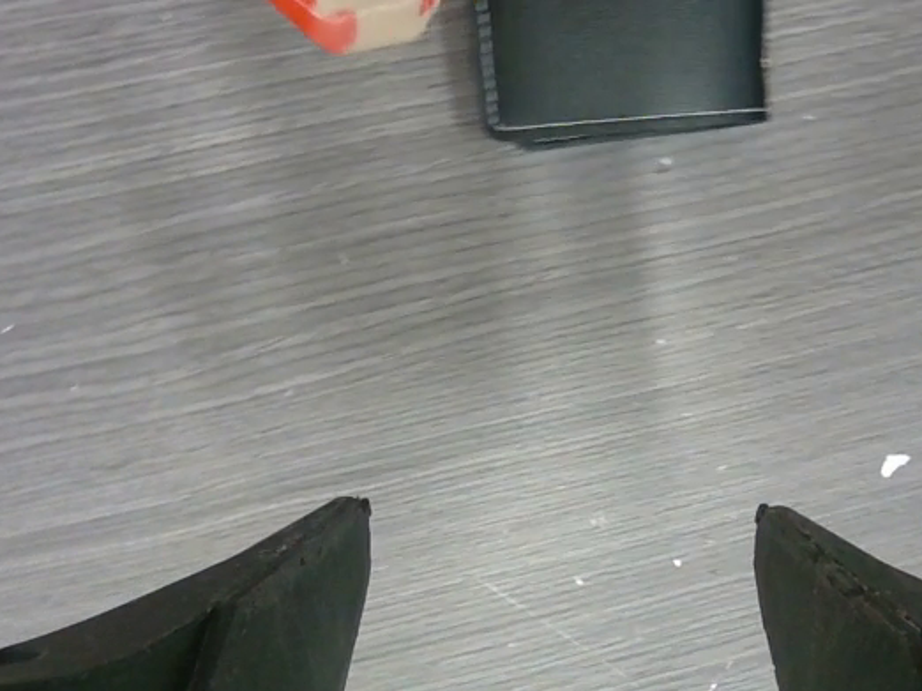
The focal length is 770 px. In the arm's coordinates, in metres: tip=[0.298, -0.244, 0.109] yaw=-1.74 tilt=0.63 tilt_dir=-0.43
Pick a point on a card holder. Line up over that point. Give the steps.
Card holder: at (601, 69)
Spot straight below the gripper: (508, 408)
Error right in the image ≈ 0.023 m
Error up in the image ≈ 0.093 m
Image right, in the arm's axes = (cos(yaw), sin(yaw)) = (cos(-1.74), sin(-1.74)) = (-0.168, -0.986)
Image up, in the arm's axes = (-sin(yaw), cos(yaw)) = (0.986, -0.168)
Move = error right * image right + error up * image up = 0.023 * (-0.168, -0.986) + 0.093 * (0.986, -0.168) = (0.088, -0.038) m
New position = tip + move = (0.298, -0.244) + (0.088, -0.038) = (0.386, -0.282) m
Distance to move = sqrt(0.088^2 + (-0.038)^2) = 0.096 m
Lined up to begin with (within 0.02 m)? 0.096 >= 0.02, so no
